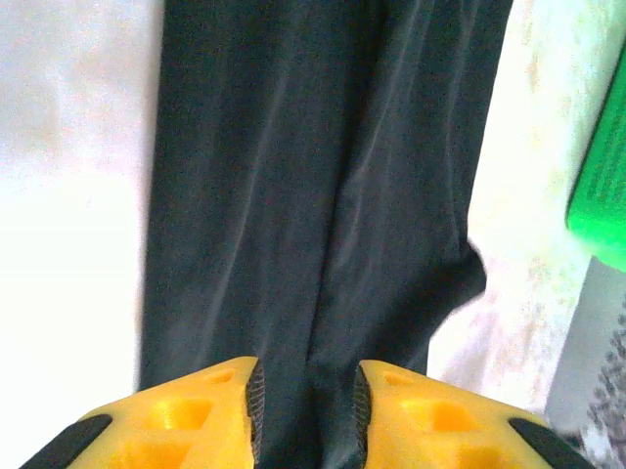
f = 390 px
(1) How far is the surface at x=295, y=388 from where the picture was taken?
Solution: 8.2 inches.
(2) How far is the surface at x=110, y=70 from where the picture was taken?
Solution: 5.0 inches.
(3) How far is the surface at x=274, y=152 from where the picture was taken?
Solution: 6.8 inches.
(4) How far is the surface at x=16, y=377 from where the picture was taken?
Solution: 5.1 inches.
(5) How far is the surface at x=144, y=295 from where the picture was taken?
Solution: 5.9 inches.
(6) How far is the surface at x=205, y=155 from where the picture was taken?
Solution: 6.0 inches.
